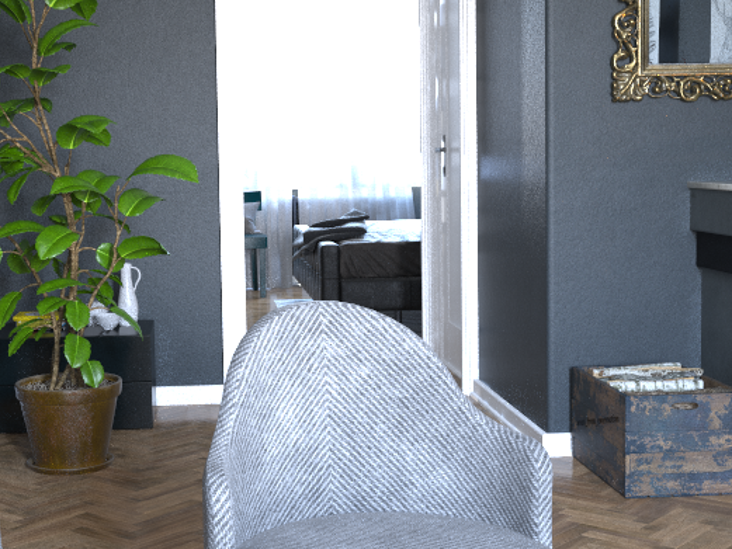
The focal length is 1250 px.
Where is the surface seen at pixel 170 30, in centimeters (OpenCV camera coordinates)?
(-85, -106, 534)

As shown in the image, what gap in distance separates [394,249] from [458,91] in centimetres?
163

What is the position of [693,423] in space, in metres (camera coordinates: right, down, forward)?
(1.02, 0.46, 4.00)

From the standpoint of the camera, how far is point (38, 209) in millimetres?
4504

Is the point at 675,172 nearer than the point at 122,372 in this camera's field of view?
Yes

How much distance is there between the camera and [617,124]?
4.48 m

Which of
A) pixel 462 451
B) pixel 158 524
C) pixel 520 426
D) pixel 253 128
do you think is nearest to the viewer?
pixel 462 451

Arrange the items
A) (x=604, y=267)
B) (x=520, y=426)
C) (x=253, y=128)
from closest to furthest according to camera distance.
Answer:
1. (x=604, y=267)
2. (x=520, y=426)
3. (x=253, y=128)

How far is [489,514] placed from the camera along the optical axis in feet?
7.80

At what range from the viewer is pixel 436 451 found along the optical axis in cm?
243

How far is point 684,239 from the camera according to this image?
4.55m

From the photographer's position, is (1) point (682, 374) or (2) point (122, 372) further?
(2) point (122, 372)

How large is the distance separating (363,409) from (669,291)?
240 cm

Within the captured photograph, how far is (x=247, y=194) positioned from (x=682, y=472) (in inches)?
249

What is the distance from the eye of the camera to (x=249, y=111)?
9.89m

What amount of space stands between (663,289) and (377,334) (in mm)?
2362

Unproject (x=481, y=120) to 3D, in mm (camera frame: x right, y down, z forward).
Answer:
(495, -670, 5437)

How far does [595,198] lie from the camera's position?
4498 millimetres

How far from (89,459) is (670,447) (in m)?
1.94

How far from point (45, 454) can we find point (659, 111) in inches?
97.4

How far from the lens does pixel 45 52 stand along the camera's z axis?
13.7ft

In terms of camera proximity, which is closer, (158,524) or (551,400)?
(158,524)

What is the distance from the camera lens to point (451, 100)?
6.18m
